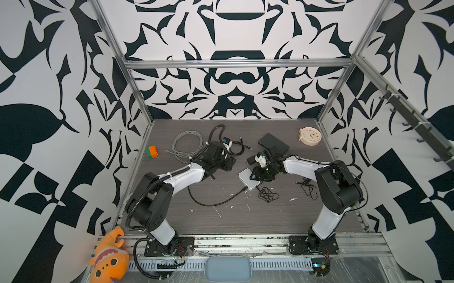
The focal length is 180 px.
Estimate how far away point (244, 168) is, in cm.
97.6
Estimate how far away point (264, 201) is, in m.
0.882
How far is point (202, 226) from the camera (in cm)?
81.3
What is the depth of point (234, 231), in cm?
79.5
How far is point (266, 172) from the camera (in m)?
0.835
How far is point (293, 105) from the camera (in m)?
1.208
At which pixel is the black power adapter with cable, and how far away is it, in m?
(264, 193), 0.902 m
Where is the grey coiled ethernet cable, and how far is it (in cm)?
(177, 139), 111.8 cm
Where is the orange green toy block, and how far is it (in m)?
(151, 151), 1.041 m
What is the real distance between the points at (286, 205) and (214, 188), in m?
0.367
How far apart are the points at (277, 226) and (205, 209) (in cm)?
34.1
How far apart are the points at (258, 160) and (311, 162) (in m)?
0.347
